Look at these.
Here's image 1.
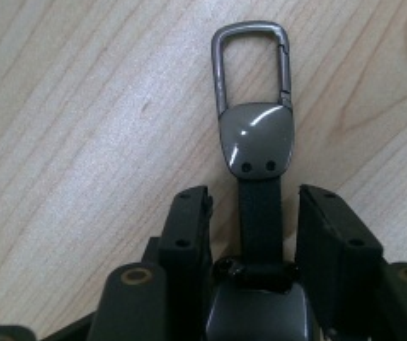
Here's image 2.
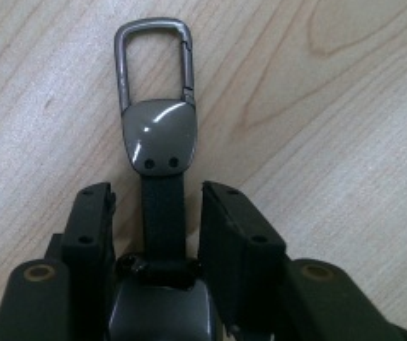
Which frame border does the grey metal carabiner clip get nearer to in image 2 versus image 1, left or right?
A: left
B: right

A

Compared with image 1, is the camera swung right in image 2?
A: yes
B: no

A

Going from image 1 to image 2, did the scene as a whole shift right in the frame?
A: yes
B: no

B

